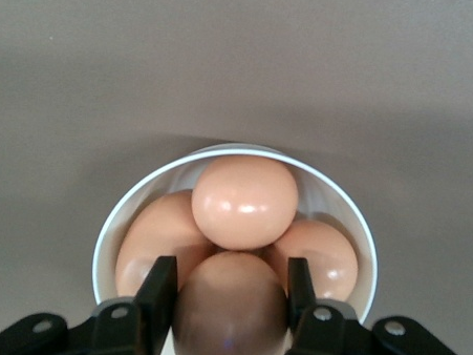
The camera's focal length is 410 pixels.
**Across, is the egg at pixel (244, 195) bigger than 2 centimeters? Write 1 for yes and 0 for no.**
1

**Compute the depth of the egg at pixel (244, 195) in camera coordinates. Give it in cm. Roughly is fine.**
Approx. 16 centimeters.

